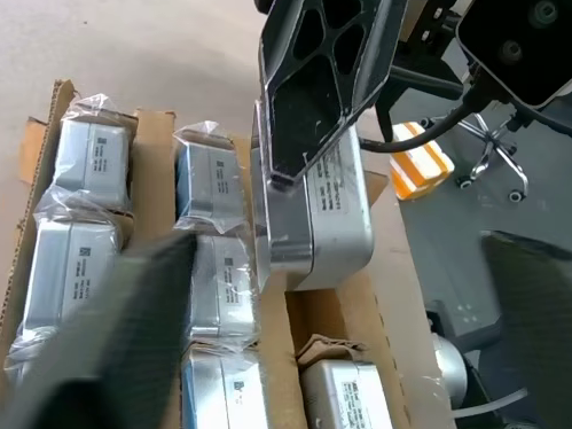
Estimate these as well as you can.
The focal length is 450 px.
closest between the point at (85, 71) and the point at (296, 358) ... The point at (296, 358).
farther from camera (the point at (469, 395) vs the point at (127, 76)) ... The point at (469, 395).
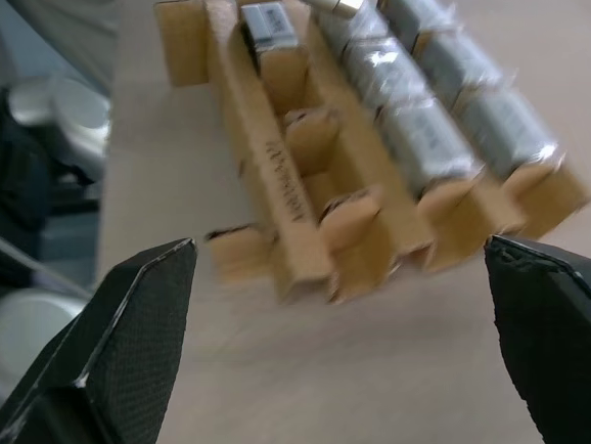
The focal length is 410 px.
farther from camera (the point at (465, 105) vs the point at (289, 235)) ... The point at (465, 105).
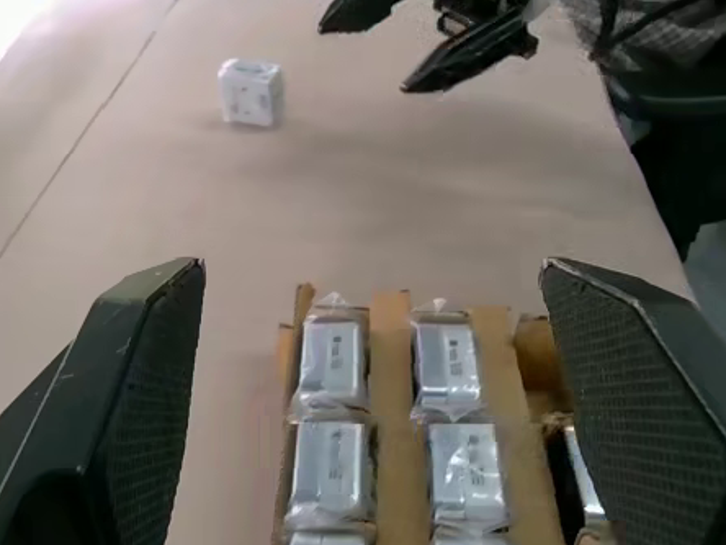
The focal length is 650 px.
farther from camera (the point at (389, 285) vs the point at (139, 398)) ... The point at (389, 285).
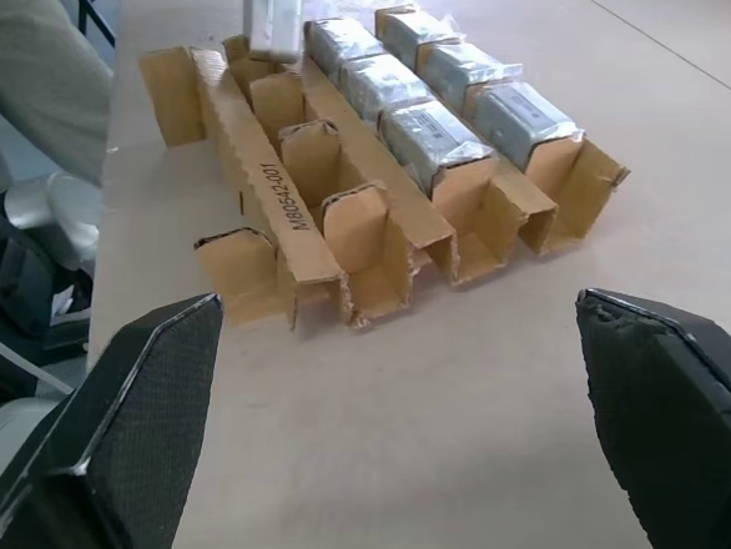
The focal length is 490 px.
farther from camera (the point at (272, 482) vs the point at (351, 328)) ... The point at (351, 328).
